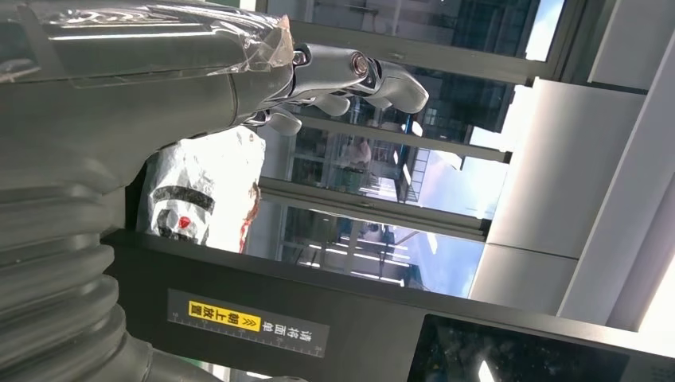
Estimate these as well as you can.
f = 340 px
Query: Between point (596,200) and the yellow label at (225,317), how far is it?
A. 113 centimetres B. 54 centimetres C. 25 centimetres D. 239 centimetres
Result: D. 239 centimetres
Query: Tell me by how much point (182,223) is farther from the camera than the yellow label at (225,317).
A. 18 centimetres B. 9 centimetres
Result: B. 9 centimetres
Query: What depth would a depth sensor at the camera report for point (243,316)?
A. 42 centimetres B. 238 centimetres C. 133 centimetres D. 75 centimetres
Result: A. 42 centimetres
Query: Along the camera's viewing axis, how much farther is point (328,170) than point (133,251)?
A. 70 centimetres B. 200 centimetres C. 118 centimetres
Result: B. 200 centimetres
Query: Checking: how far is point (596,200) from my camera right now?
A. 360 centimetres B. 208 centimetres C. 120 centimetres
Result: B. 208 centimetres
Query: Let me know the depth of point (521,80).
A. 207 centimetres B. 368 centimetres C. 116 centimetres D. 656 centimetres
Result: A. 207 centimetres
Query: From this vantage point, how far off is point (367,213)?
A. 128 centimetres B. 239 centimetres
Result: B. 239 centimetres
